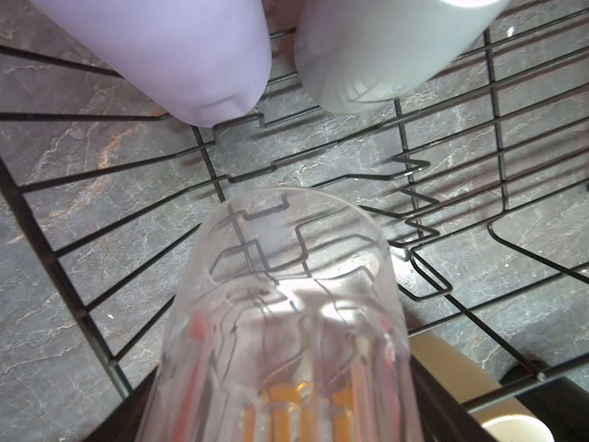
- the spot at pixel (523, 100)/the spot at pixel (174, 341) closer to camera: The spot at pixel (174, 341).
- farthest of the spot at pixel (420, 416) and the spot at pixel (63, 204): The spot at pixel (63, 204).
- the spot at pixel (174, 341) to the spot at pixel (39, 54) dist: 22 centimetres.
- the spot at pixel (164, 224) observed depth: 21 centimetres.
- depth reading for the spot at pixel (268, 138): 20 centimetres.
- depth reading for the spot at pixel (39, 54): 17 centimetres.
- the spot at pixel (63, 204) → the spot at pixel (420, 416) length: 26 centimetres.
